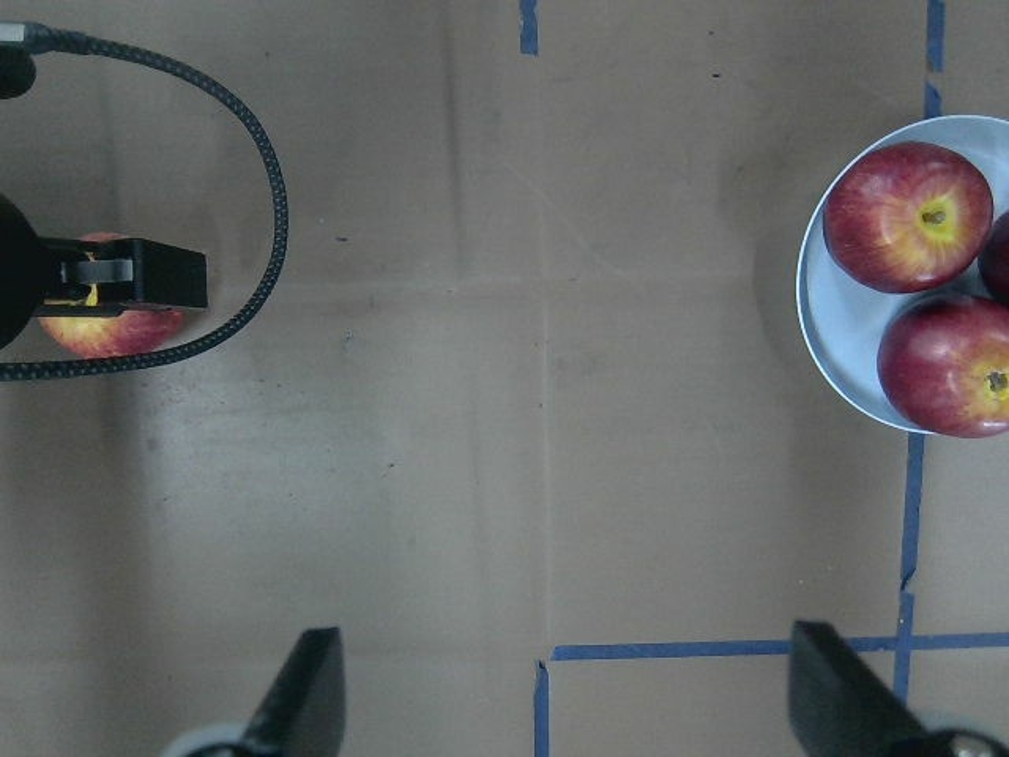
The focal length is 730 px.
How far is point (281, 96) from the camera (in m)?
0.425
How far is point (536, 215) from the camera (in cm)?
43.5
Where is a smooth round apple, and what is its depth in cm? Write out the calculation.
Position in the image: (908, 212)
Edge pixels: (908, 142), (908, 292)
Size in the image = 292 - 142 = 150 px
True size ≈ 7.6 cm
Distance from the camera = focal length * true size / size in the image = 730 * 7.6 / 150 = 37.0 cm
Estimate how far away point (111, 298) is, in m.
0.298
